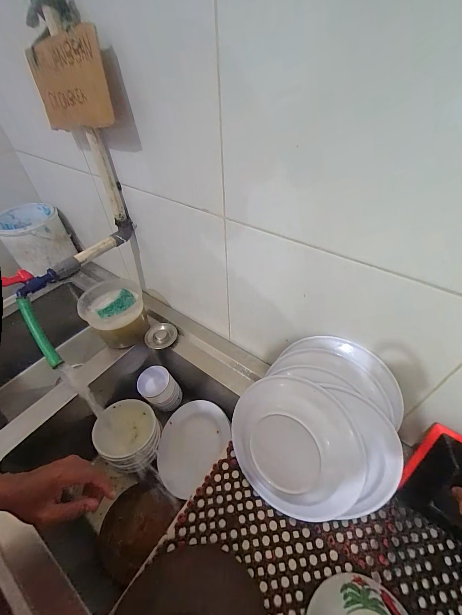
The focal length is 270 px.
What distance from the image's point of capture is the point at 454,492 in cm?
40.4

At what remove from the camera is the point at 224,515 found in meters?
0.46

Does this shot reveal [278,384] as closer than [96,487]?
No

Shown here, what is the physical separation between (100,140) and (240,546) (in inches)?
29.72

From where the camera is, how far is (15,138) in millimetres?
754

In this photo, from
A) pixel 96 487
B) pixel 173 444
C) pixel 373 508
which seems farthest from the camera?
pixel 173 444

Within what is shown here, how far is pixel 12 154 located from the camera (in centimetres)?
79.6

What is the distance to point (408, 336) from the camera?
38.8 cm

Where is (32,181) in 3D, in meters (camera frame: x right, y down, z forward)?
(-0.640, -0.405, 0.859)

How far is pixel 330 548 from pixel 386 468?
0.16 metres

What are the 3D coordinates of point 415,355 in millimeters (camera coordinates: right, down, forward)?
(274, 72, 396)

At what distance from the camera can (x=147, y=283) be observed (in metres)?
0.78

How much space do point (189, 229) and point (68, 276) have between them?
56.4 cm

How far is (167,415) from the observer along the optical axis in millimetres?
822

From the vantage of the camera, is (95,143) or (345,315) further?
(95,143)

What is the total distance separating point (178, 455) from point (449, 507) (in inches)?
23.56

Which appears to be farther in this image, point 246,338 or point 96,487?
point 246,338

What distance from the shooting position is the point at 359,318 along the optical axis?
0.42 meters

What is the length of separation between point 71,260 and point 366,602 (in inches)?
39.61

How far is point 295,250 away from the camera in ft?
1.34

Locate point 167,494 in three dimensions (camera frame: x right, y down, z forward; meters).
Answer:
(-0.157, 0.465, 0.662)

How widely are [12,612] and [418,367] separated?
690 mm

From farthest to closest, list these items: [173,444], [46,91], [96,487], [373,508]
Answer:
[173,444], [46,91], [373,508], [96,487]
